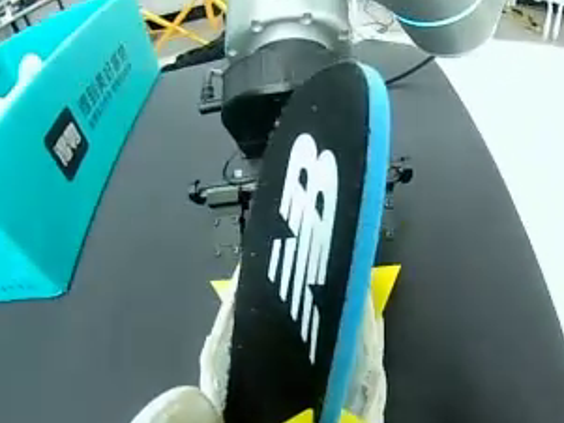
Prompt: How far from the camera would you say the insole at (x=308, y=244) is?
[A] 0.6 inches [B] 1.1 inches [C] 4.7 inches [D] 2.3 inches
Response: [C] 4.7 inches

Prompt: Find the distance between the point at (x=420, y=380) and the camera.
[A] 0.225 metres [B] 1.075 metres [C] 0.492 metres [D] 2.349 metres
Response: [A] 0.225 metres

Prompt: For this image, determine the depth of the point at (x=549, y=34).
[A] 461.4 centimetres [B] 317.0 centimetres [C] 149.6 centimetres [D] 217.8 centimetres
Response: [D] 217.8 centimetres

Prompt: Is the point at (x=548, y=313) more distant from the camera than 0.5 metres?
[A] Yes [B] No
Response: [B] No

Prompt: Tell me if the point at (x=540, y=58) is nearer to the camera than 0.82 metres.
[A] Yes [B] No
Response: [B] No

